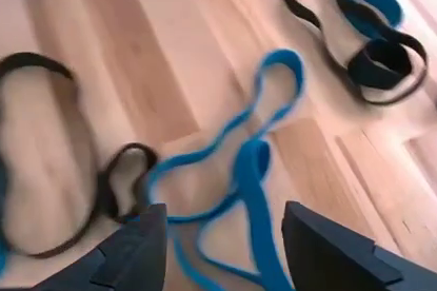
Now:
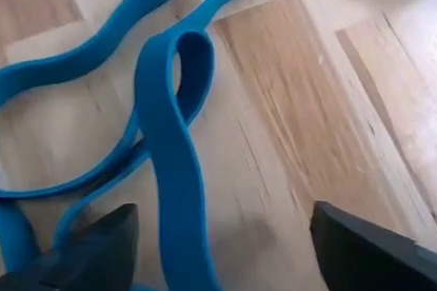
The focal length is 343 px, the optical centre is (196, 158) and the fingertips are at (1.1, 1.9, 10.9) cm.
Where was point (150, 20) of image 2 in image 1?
[234, 134]
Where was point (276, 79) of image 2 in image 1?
[302, 164]
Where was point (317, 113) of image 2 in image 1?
[325, 182]
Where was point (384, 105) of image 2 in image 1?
[363, 178]
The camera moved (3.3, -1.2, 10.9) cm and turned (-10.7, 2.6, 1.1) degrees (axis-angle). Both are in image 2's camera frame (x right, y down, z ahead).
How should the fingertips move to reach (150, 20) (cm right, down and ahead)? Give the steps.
Same point in image 1: (234, 134)
Lens distortion: small
Without the rotation = (234, 134) rotated by (10.7, -2.6, -1.1) degrees = (218, 68)
Shift in x = 218 - 150 = 68 px
Pixels from centre = 218 - 196 = 22 px
Depth = (focal length * move right - pixels from centre * move ahead) / shift = (343 * 3.3 - 22 * 10.9) / 68 = (1131.9 - 239.8) / 68 = 892.1 / 68 = 13.1 cm
Right of the camera = (x - centre x) * depth / focal length = (150 - 196) * 13.1 / 343 = -1.8 cm
Down from the camera = (y - centre y) * depth / focal length = (20 - 158) * 13.1 / 343 = -5.3 cm
Offset = (right, down, depth) - fingertips = (-1.8, -5.3, 13.1) - (1.1, 1.9, 10.9) = (-2.9, -7.2, 2.2) cm
Between the fingers? no
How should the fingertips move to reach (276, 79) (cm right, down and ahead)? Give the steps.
Same point in image 1: (302, 164)
Lens distortion: small, but there's too little parallax to triangulate reliably
Depth by eye: about 12.8 cm
Right of the camera = (x - centre x) * depth / focal length = (276 - 196) * 12.8 / 343 = 3.0 cm
Down from the camera = (y - centre y) * depth / focal length = (79 - 158) * 12.8 / 343 = -2.9 cm
Offset = (right, down, depth) - fingertips = (3.0, -2.9, 12.8) - (1.1, 1.9, 10.9) = (1.9, -4.8, 1.9) cm
Between the fingers? no
